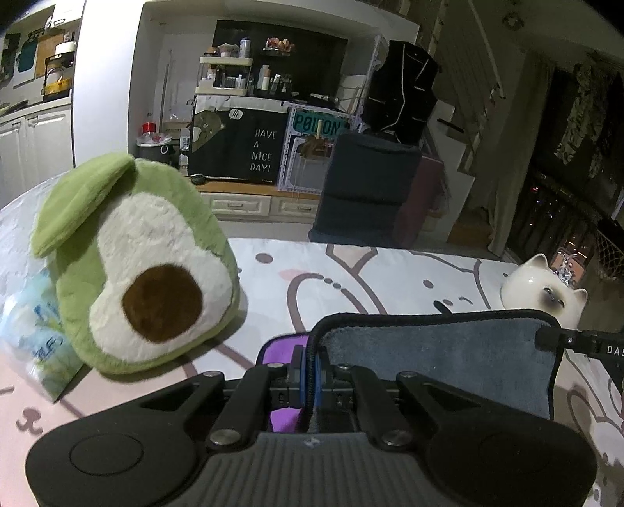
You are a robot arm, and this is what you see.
the towel @ column 441, row 351 distance from the avocado plushie @ column 133, row 273 - 24.0 cm
the towel @ column 441, row 351 depth value - 19.7 cm
the worktop @ column 390, row 273 distance from viewpoint - 44.8 cm
the avocado plushie @ column 133, row 273 depth - 19.4 cm
pixel column 86, row 239 range from camera - 17.0 cm
